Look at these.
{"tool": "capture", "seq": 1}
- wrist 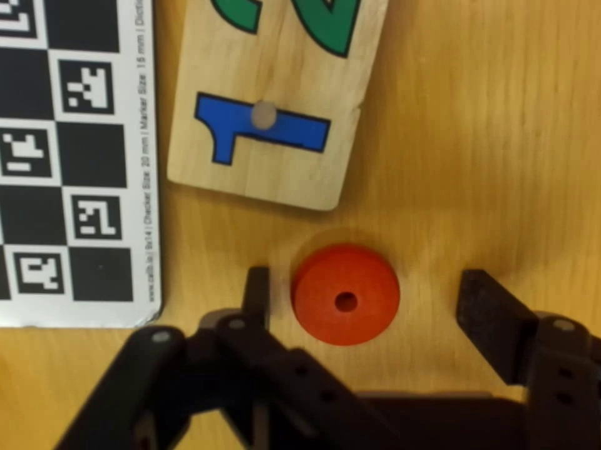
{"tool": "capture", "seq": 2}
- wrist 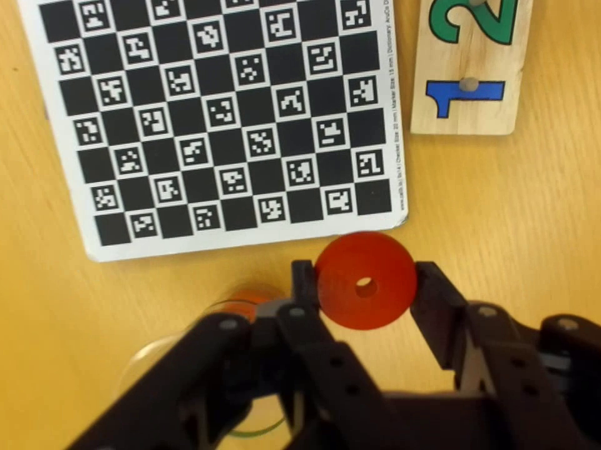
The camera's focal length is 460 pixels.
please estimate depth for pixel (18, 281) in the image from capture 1 Roughly 14.8 cm.
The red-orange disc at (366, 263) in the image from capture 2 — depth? Maybe 16.4 cm.
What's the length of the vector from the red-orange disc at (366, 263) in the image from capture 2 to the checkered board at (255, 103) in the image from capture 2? roughly 13.4 cm
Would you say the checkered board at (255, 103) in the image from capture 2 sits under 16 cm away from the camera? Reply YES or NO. NO
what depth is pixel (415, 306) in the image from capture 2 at Approximately 16.8 cm.
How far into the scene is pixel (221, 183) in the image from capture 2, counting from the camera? I'd estimate 27.0 cm.
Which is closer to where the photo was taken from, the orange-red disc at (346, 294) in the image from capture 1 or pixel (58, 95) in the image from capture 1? Pixel (58, 95) in the image from capture 1, by the look of it.
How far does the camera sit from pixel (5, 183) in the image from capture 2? Roughly 30.1 cm.
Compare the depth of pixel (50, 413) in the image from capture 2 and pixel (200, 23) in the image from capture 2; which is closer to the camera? pixel (200, 23) in the image from capture 2
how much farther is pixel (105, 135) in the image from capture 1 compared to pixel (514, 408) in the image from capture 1 by 4.3 cm
